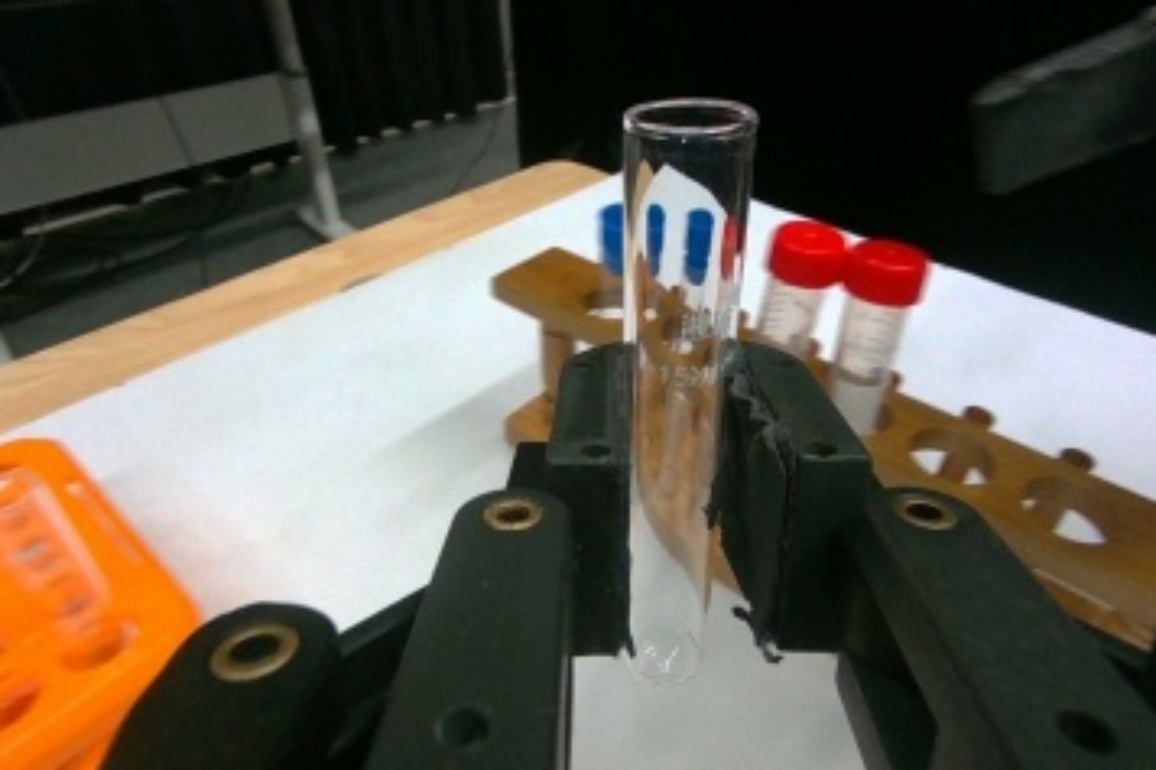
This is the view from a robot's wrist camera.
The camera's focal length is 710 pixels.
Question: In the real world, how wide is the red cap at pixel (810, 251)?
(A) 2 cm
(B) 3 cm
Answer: (A)

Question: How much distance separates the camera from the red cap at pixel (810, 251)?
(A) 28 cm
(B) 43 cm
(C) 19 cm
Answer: (C)

